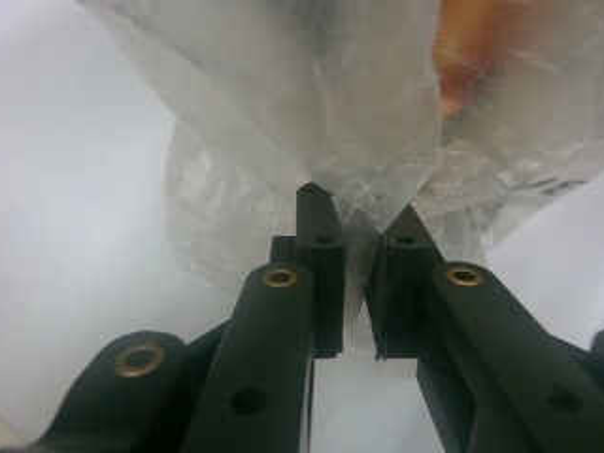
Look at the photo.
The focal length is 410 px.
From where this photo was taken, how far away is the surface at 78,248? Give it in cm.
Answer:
Approximately 17.3 centimetres.
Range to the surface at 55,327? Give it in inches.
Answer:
Approximately 6.2 inches.
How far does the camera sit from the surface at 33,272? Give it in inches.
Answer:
Approximately 6.6 inches.
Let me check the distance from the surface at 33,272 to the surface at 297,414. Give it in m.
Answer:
Approximately 0.161 metres.
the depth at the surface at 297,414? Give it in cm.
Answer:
Approximately 4.9 centimetres.
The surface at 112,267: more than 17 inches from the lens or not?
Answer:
Nope.
